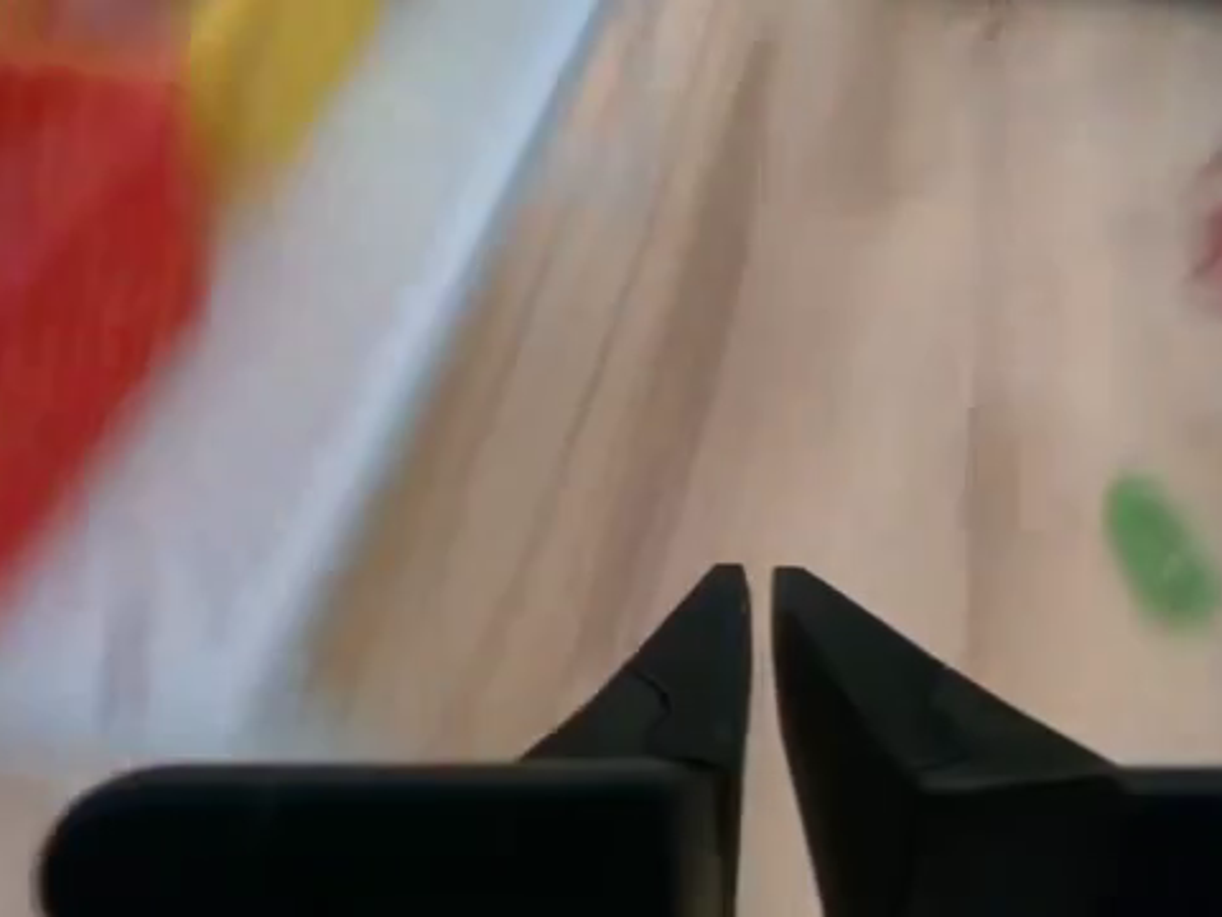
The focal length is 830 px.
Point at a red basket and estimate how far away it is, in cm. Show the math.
Location: (26, 151)
Opposite edges: (35, 62), (35, 528)
Span in the image = 528 - 62 = 466 px
Actual span ≈ 8.5 cm
Distance = focal length × actual span / span in the image = 830 × 8.5 / 466 = 15.1 cm
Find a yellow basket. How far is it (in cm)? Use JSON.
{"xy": [276, 49], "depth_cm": 18.6}
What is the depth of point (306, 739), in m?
0.275
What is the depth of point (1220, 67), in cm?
51.3
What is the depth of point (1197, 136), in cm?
47.4
